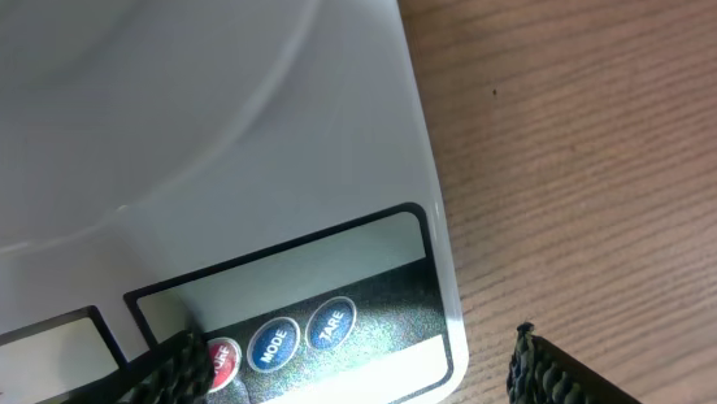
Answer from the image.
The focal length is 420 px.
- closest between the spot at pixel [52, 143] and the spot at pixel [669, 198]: the spot at pixel [52, 143]
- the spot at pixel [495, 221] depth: 5.1 in
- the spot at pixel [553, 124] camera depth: 5.1 in
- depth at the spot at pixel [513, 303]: 5.3 in
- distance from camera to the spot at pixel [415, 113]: 3.8 in
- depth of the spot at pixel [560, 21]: 4.9 in
